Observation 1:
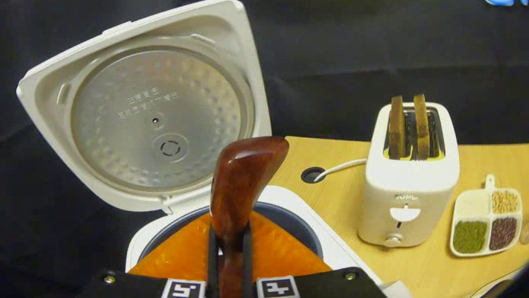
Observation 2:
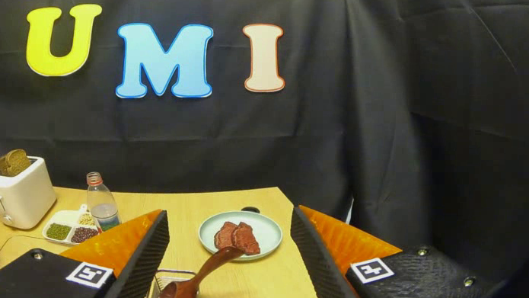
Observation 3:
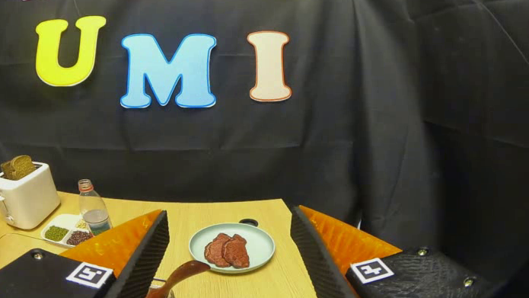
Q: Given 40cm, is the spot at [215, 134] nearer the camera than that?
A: no
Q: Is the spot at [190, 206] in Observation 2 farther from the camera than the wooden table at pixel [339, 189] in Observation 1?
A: yes
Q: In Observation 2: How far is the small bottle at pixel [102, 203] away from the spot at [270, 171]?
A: 69.5cm
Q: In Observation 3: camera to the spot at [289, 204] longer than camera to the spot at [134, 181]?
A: yes
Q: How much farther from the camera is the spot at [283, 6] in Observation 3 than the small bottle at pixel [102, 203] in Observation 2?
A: 46.6cm
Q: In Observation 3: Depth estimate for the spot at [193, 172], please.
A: 90.3cm
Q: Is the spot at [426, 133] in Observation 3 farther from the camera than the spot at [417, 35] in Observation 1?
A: yes
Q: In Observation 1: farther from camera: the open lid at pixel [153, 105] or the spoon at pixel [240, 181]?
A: the open lid
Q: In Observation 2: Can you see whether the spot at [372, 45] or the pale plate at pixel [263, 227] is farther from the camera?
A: the spot at [372, 45]
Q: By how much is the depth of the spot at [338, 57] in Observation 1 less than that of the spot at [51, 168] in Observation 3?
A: 13.2cm
